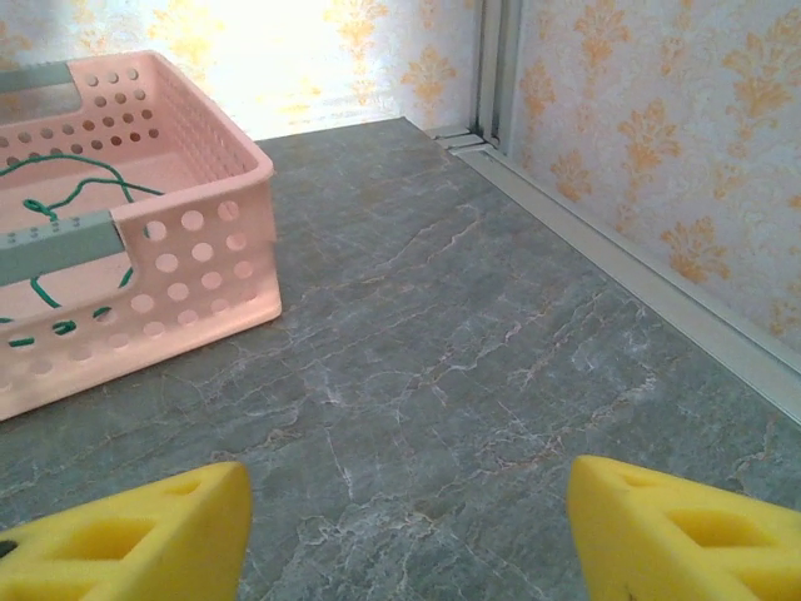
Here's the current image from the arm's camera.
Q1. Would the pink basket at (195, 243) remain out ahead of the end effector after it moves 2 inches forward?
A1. Yes

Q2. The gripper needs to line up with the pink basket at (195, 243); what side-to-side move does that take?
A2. Left: 8.6 centimetres

